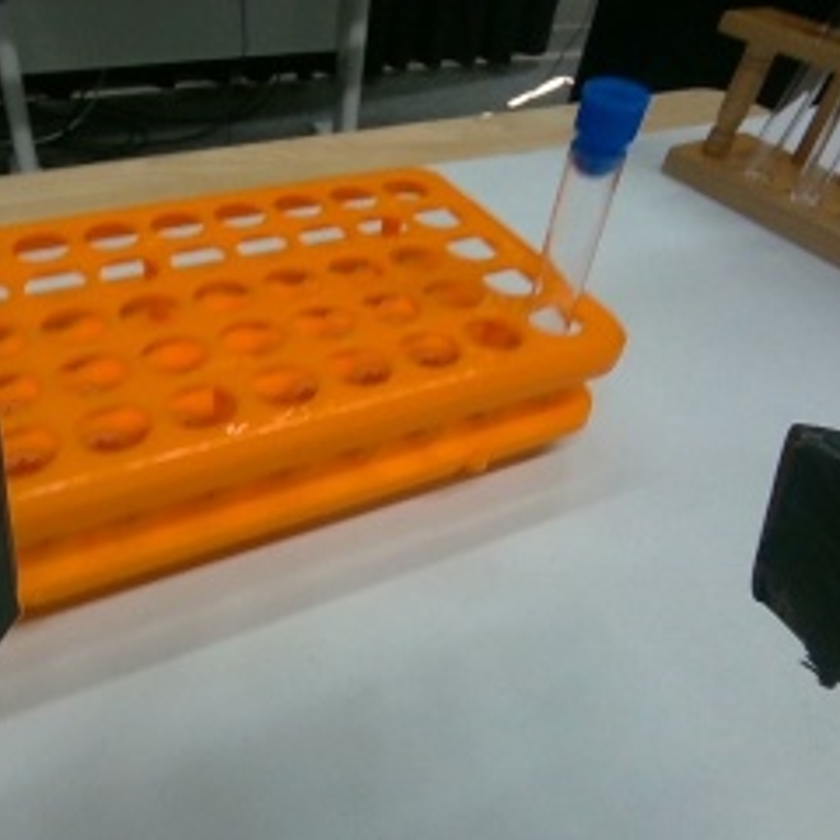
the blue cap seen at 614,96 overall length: 2 centimeters.
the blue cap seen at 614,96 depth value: 18 centimeters.
